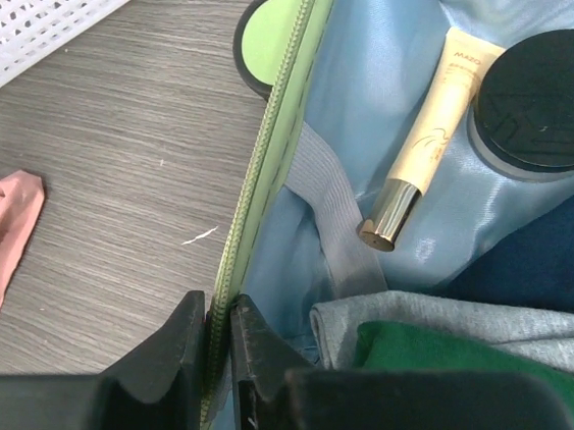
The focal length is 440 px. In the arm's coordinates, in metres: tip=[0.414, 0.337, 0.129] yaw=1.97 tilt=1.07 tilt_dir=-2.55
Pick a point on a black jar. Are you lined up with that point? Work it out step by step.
Black jar: at (559, 96)
Spot straight below the gripper: (281, 310)
Error right in the picture: about 0.134 m
Error up in the picture: about 0.090 m
Picture right, in the arm's axes = (cos(yaw), sin(yaw)) = (cos(1.97), sin(1.97)) = (-0.389, 0.921)
Picture up, in the arm's axes = (-sin(yaw), cos(yaw)) = (-0.921, -0.389)
Move = error right * picture right + error up * picture up = 0.134 * (-0.389, 0.921) + 0.090 * (-0.921, -0.389) = (-0.135, 0.088) m
New position = tip + move = (0.414, 0.337) + (-0.135, 0.088) = (0.279, 0.425) m
Length of the move = sqrt((-0.135)^2 + 0.088^2) = 0.161 m
Lined up (within 0.02 m)? 0.161 >= 0.02, so no
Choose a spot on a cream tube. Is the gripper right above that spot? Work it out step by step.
Cream tube: at (420, 143)
Spot straight below the gripper: (281, 310)
Error right in the picture: about 0.076 m
Error up in the picture: about 0.074 m
Picture right, in the arm's axes = (cos(yaw), sin(yaw)) = (cos(1.97), sin(1.97)) = (-0.389, 0.921)
Picture up, in the arm's axes = (-sin(yaw), cos(yaw)) = (-0.921, -0.389)
Move = error right * picture right + error up * picture up = 0.076 * (-0.389, 0.921) + 0.074 * (-0.921, -0.389) = (-0.098, 0.041) m
New position = tip + move = (0.414, 0.337) + (-0.098, 0.041) = (0.316, 0.378) m
Length of the move = sqrt((-0.098)^2 + 0.041^2) = 0.106 m
Lined up (within 0.02 m)? 0.106 >= 0.02, so no
